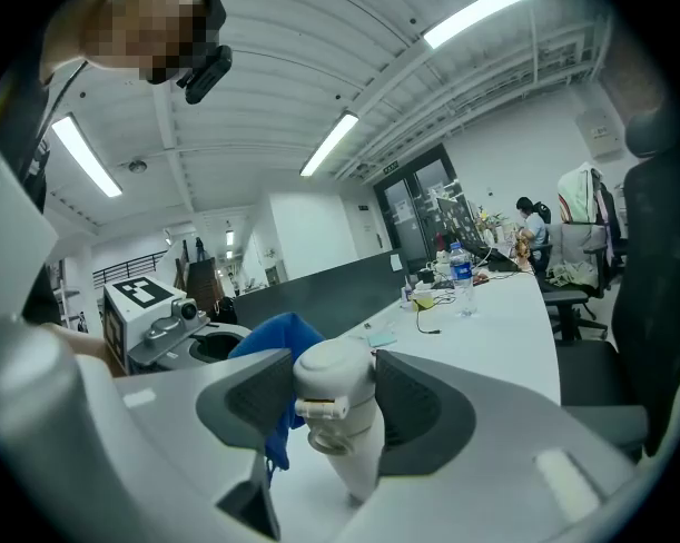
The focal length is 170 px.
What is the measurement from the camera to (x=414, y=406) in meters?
0.072

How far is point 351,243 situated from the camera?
3178mm

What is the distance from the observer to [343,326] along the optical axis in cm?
59.4

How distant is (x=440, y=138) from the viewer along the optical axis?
236.8 centimetres

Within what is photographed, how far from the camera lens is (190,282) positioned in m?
5.149

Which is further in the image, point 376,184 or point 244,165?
point 376,184

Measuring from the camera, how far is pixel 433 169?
2721 mm

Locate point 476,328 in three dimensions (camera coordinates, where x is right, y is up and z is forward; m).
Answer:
(0.367, -0.154, 0.371)

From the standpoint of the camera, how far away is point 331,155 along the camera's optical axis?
2.494 metres

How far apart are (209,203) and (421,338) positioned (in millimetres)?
3819

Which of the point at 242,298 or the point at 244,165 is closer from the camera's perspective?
the point at 242,298

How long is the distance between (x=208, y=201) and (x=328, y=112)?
2621mm

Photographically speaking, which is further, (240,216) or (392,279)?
(240,216)

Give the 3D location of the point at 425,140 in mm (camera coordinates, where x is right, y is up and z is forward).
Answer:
(1484, 2233, 2283)

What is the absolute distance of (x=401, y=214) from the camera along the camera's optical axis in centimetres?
355.0

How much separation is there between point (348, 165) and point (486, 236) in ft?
8.214

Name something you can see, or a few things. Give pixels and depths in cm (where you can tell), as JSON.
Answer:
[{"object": "white drink container", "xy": [337, 420]}, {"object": "cloth", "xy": [291, 331], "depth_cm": 13.1}]

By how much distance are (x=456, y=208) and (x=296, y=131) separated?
220.8cm
